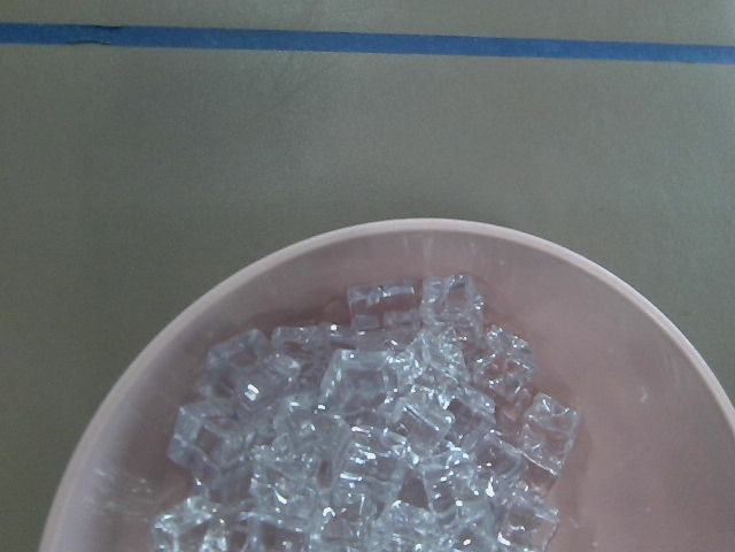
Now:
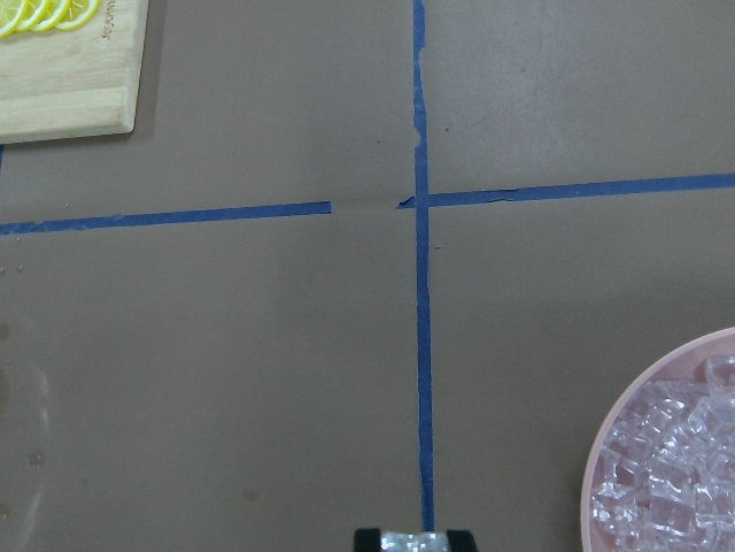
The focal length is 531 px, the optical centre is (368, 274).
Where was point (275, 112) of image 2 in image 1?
out of view
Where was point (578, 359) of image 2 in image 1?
[197, 298]
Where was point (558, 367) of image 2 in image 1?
[166, 311]
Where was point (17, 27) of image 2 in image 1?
out of view
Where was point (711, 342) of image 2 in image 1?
[310, 255]
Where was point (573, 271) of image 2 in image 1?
[199, 163]
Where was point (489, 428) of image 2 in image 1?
[46, 415]
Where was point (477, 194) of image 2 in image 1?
[49, 30]
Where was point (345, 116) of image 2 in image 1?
out of view
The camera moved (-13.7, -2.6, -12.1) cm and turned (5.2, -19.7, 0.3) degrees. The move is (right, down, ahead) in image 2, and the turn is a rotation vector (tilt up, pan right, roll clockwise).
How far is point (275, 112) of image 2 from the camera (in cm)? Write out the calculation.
In image 1: out of view, so can't triangulate
Depth ~ 45.4 cm
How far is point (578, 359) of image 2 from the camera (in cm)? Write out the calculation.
In image 1: (197, 298)
Lens distortion: small
Without the rotation = (197, 298) rotated by (-5.2, 19.7, -0.3) degrees = (385, 345)
Shift in x = 385 - 578 = -193 px
Pixels from centre = 385 - 368 = 17 px
Depth = (focal length * move right - pixels from centre * move ahead) / shift = (531 * (-13.7) - 17 * (-12.1)) / (-193) = (-7274.7 - (-205.7)) / (-193) = -7069 / (-193) = 36.6 cm
